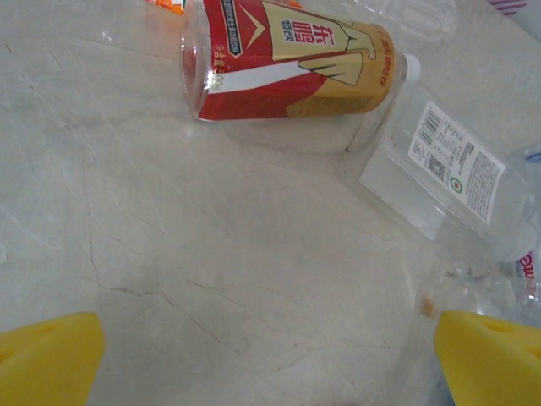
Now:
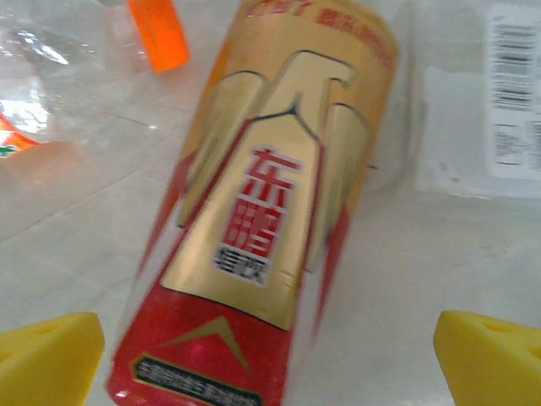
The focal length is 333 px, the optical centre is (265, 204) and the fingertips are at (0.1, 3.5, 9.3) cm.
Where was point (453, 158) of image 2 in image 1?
[397, 137]
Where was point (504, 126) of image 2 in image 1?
[419, 144]
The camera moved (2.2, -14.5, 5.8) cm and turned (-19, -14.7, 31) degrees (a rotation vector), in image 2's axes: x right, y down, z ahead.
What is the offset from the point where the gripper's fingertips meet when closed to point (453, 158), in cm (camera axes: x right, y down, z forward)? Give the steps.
Same point in image 1: (397, 137)
Lens distortion: small
With the camera's turn undone = (397, 137) rotated by (19, 14.7, -31) degrees = (432, -119)
Shift in y = -119 − 158 = -277 px
Pixels from centre = -119 − 204 = -323 px
Depth = (focal length × move down − pixels from centre × move ahead) ÷ shift = (333 × (-14.5) − (-323) × 5.8) ÷ (-277) = (-4828.5 − (-1873.4)) ÷ (-277) = -2955.1 ÷ (-277) = 10.7 cm
Right of the camera = (x − centre x) × depth ÷ focal length = (453 − 265) × 10.7 ÷ 333 = 6.0 cm
Down from the camera = (y − centre y) × depth ÷ focal length = (158 − 204) × 10.7 ÷ 333 = -1.5 cm
From the fingertips = (right, down, depth) − fingertips = (6.0, -1.5, 10.7) − (0.1, 3.5, 9.3) = (5.9, -5.0, 1.4) cm
Between the fingers? no
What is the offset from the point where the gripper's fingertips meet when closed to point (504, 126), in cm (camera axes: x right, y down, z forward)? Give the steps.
Same point in image 1: (419, 144)
Lens distortion: small
With the camera's turn undone = (419, 144) rotated by (19, 14.7, -31) degrees = (466, -133)
Shift in y = -133 − 126 = -259 px
Pixels from centre = -133 − 204 = -337 px
Depth = (focal length × move down − pixels from centre × move ahead) ÷ shift = (333 × (-14.5) − (-337) × 5.8) ÷ (-259) = (-4828.5 − (-1954.6)) ÷ (-259) = -2873.9 ÷ (-259) = 11.1 cm
Right of the camera = (x − centre x) × depth ÷ focal length = (504 − 265) × 11.1 ÷ 333 = 8.0 cm
Down from the camera = (y − centre y) × depth ÷ focal length = (126 − 204) × 11.1 ÷ 333 = -2.6 cm
From the fingertips = (right, down, depth) − fingertips = (8.0, -2.6, 11.1) − (0.1, 3.5, 9.3) = (7.9, -6.1, 1.8) cm
Between the fingers? no
